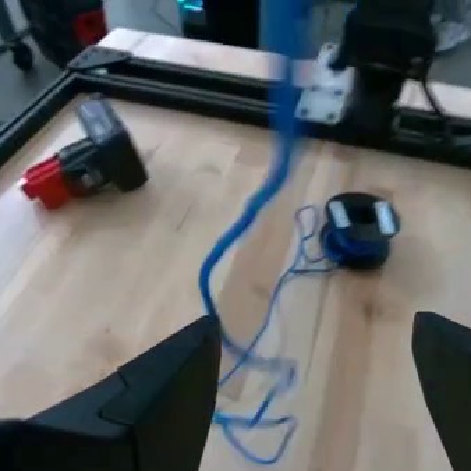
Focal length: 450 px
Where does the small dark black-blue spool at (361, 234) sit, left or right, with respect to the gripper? right
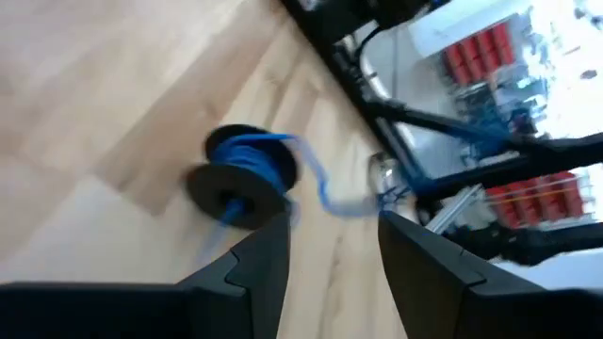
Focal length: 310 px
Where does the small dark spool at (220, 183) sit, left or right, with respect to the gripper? left
